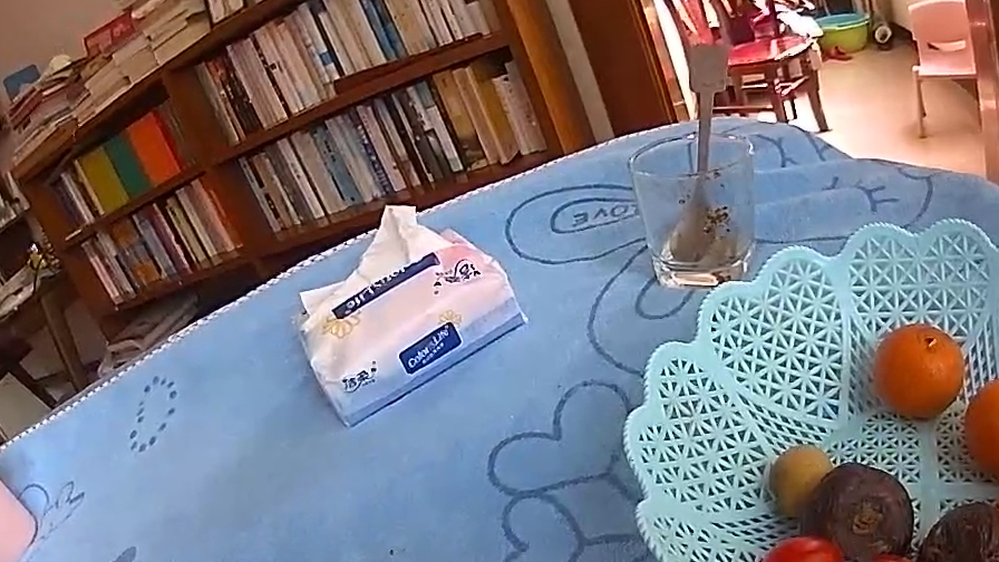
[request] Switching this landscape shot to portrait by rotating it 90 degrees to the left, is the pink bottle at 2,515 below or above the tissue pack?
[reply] Below
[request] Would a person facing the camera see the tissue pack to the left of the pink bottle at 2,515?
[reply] Yes
